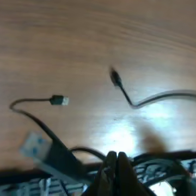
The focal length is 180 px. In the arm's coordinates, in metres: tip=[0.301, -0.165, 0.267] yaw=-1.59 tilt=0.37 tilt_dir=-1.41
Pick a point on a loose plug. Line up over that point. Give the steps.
Loose plug: pixel (59, 100)
Going straight down, the gripper lands at: (68, 62)
Error right in the image: about -0.025 m
Error up in the image: about -0.076 m
Image right, in the arm's axes = (cos(yaw), sin(yaw)) = (cos(-1.59), sin(-1.59)) = (-0.019, -1.000)
Image up, in the arm's axes = (-sin(yaw), cos(yaw)) = (1.000, -0.019)
Move = error right * image right + error up * image up = -0.025 * (-0.019, -1.000) + (-0.076) * (1.000, -0.019) = (-0.076, 0.026) m
Target = tip + move = (0.301, -0.165) + (-0.076, 0.026) = (0.225, -0.139) m
Length of the move = sqrt((-0.076)^2 + 0.026^2) = 0.080 m
Lined up before moving (within 0.02 m)? 0.080 >= 0.02, so no
